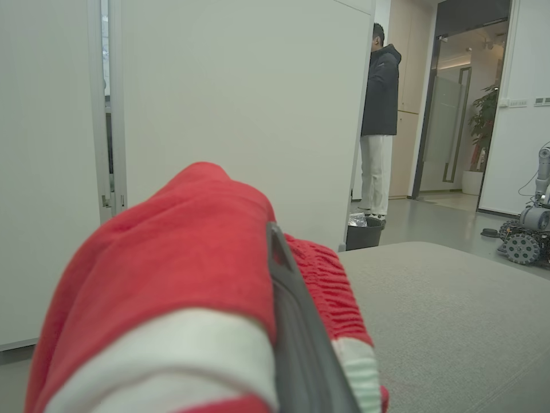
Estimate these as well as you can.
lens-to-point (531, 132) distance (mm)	3080
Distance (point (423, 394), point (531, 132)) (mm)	3808
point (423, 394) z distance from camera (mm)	381
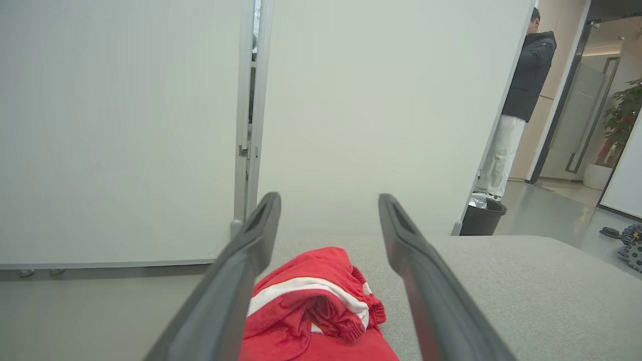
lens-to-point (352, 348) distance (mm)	279
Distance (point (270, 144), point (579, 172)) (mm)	4680
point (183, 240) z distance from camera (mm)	844
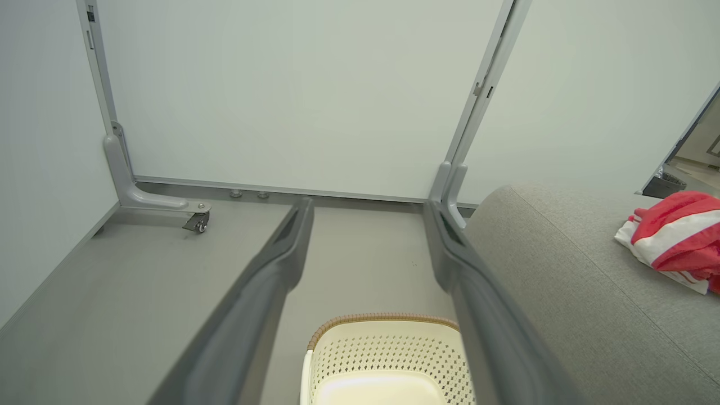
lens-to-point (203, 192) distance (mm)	870
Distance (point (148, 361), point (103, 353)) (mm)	81
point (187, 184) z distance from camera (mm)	819
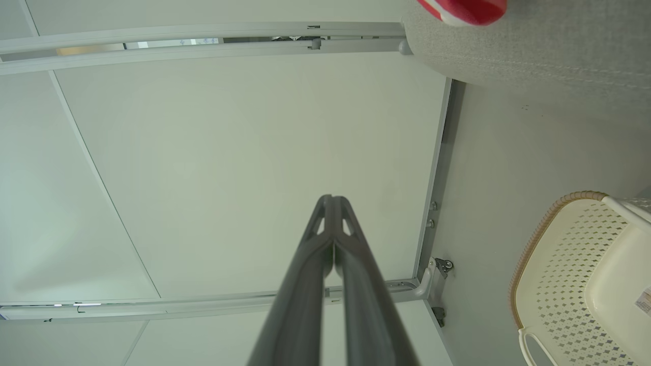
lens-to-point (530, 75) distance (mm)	198
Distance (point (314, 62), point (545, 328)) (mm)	791
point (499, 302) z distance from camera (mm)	687
